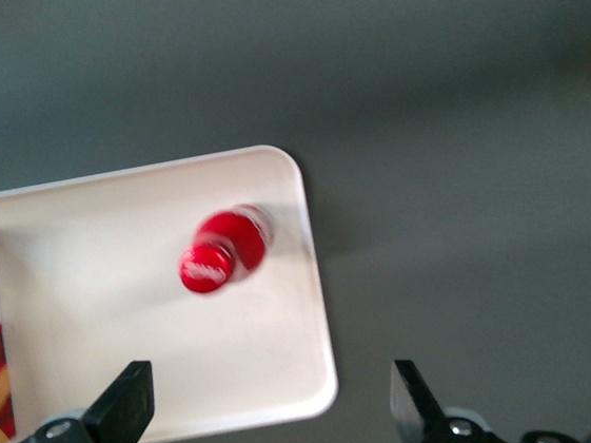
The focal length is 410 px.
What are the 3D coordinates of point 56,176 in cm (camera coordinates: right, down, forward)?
(-22.5, -4.2, 37.9)

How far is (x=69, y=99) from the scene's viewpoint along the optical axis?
0.374 meters

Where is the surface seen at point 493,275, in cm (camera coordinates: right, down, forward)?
(19.3, 5.3, 39.5)

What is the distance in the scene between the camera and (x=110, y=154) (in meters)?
0.379

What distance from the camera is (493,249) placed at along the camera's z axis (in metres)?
0.393

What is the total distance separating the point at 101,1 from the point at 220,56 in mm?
118

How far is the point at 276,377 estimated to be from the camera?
0.397 m

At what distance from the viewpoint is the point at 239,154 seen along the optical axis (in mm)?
380

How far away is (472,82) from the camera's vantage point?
1.249 feet

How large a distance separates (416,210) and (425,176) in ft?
0.108

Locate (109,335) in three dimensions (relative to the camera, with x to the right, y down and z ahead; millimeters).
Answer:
(-182, 112, 392)

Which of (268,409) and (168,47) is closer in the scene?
(168,47)

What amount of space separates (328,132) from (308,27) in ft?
0.317

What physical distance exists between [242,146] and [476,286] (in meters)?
0.263

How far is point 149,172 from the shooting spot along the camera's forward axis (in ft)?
1.246

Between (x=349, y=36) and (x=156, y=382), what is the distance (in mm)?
379

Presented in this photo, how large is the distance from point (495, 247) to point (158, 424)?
1.234 ft

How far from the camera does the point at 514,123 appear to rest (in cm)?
38.4

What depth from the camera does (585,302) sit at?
399 millimetres
